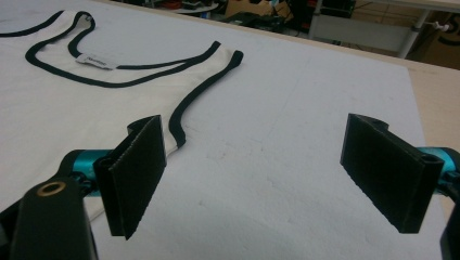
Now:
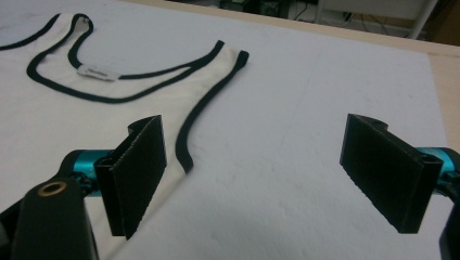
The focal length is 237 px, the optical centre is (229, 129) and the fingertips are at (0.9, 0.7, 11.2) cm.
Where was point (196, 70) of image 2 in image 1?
[192, 65]
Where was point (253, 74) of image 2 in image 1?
[246, 72]
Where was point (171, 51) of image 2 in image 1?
[169, 49]
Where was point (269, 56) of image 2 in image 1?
[262, 59]
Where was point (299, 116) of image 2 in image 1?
[289, 108]
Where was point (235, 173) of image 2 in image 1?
[226, 151]
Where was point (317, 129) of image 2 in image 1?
[305, 119]
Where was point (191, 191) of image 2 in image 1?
[182, 163]
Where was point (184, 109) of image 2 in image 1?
[179, 96]
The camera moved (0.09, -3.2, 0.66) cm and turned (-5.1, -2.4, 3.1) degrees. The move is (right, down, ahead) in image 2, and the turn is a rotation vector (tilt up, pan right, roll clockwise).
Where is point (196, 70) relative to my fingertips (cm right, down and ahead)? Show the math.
Match in image 1: (192, 65)
Lens distortion: small
Without the rotation = (192, 65) rotated by (5.1, 2.4, -3.1) degrees = (197, 44)
Parallax in y = 44 - 70 = -26 px
Pixels from centre = 44 - 129 = -85 px
Depth = (focal length * move down - pixels from centre * move ahead) / parallax = (237 * (-3.2) - (-85) * 0.66) / (-26) = (-758.4 - (-56.1)) / (-26) = -702.3 / (-26) = 27.0 cm
Right of the camera = (x - centre x) * depth / focal length = (196 - 229) * 27.0 / 237 = -3.8 cm
Down from the camera = (y - centre y) * depth / focal length = (70 - 129) * 27.0 / 237 = -6.7 cm
Offset = (right, down, depth) - fingertips = (-3.8, -6.7, 27.0) - (0.9, 0.7, 11.2) = (-4.7, -7.4, 15.8) cm
Between the fingers? no
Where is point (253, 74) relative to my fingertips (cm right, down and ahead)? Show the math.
Match in image 1: (246, 72)
Lens distortion: small
Without the rotation = (246, 72) rotated by (5.1, 2.4, -3.1) degrees = (253, 48)
Parallax in y = 48 - 74 = -26 px
Pixels from centre = 48 - 129 = -81 px
Depth = (focal length * move down - pixels from centre * move ahead) / parallax = (237 * (-3.2) - (-81) * 0.66) / (-26) = (-758.4 - (-53.46)) / (-26) = -704.94 / (-26) = 27.1 cm
Right of the camera = (x - centre x) * depth / focal length = (253 - 229) * 27.1 / 237 = 2.7 cm
Down from the camera = (y - centre y) * depth / focal length = (74 - 129) * 27.1 / 237 = -6.3 cm
Offset = (right, down, depth) - fingertips = (2.7, -6.3, 27.1) - (0.9, 0.7, 11.2) = (1.8, -7.0, 15.9) cm
Between the fingers? no
